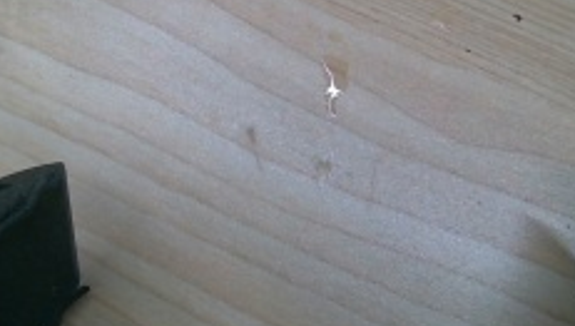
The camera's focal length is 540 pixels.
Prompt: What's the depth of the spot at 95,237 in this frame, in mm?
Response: 102 millimetres

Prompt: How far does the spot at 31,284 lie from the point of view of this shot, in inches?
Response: 2.8 inches

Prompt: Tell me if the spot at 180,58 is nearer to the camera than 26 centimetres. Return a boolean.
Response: true

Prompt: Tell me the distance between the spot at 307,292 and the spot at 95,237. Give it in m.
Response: 0.041 metres

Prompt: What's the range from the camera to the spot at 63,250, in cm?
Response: 8.0 centimetres

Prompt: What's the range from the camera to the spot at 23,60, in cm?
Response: 11.8 centimetres

